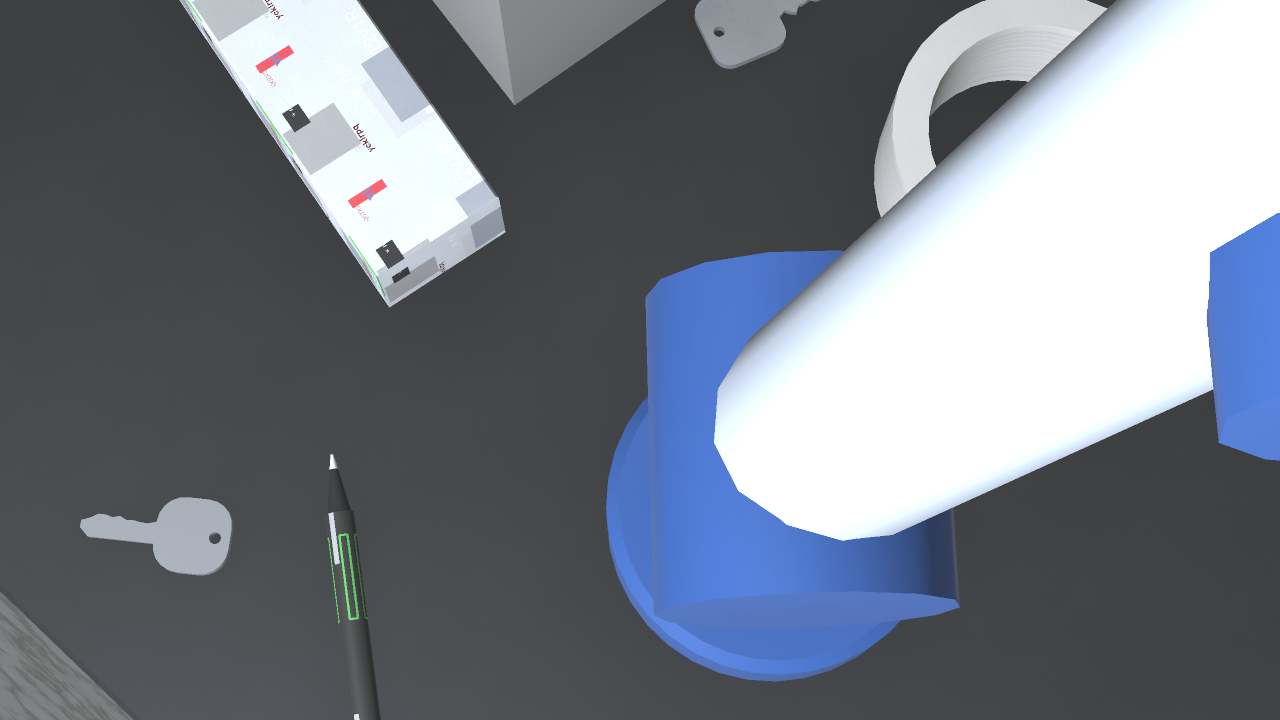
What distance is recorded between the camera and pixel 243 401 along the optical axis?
0.660 metres

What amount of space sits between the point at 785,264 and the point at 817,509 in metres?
0.073

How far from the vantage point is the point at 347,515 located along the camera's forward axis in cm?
64.2

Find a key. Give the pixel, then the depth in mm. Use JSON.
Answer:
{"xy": [175, 534], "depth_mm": 646}

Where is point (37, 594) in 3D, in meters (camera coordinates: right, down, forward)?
(-0.201, 0.078, 0.644)

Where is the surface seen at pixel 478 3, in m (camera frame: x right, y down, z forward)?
(-0.053, -0.116, 0.631)

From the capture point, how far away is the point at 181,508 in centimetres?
64.8

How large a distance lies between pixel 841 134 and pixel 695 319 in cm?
19.3

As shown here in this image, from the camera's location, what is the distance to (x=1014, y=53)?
0.667 metres

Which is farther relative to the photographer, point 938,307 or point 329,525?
point 329,525

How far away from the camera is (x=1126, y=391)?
1.095 ft

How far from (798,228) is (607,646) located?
0.525 feet

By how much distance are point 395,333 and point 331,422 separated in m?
0.038

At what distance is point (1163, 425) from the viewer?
66.1 centimetres

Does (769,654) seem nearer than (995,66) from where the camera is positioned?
Yes

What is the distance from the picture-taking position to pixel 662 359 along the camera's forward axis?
1.716 feet

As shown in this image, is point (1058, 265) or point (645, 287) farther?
point (645, 287)

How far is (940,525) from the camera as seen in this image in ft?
1.664
